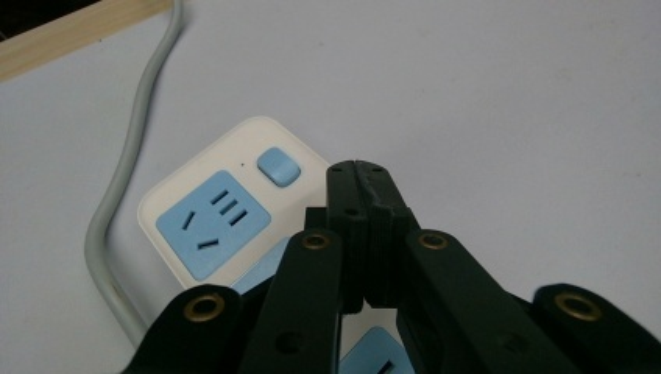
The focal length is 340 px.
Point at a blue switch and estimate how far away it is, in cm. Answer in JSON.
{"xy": [278, 165], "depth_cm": 13.5}
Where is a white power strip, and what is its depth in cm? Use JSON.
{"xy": [226, 211], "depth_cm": 12.9}
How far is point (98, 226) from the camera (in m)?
0.157
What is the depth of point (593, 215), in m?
0.144
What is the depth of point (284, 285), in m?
0.061
